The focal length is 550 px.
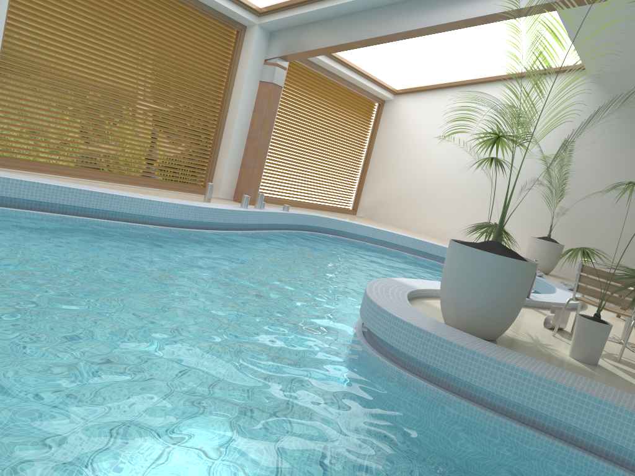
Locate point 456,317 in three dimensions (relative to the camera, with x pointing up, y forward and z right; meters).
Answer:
(-0.58, 4.03, 1.02)

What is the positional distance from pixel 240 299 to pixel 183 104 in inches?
222

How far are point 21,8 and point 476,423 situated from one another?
6.95 metres

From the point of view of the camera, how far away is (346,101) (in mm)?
13000

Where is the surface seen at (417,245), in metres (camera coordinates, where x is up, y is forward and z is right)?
(-0.15, 10.71, 1.95)

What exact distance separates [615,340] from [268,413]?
409 cm

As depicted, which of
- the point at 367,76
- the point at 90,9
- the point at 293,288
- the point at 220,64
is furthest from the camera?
the point at 367,76

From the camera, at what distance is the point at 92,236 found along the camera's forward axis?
548 centimetres

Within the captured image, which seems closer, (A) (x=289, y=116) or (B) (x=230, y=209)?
(B) (x=230, y=209)

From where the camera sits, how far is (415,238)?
10.7 m

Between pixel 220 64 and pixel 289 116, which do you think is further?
pixel 289 116

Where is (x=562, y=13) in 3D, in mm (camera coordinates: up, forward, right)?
(1405, 3436, 1532)

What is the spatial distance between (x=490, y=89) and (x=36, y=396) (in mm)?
12114

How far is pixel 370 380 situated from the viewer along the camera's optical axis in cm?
339

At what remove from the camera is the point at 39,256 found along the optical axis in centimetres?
432

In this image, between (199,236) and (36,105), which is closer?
(199,236)

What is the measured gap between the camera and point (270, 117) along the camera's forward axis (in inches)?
387

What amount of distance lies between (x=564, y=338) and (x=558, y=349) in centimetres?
61

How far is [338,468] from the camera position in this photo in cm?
228

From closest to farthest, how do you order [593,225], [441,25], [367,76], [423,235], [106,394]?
[106,394], [441,25], [593,225], [367,76], [423,235]

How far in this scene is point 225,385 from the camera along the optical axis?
2.81 meters

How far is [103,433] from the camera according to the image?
6.95 feet

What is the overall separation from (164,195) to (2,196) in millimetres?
2620
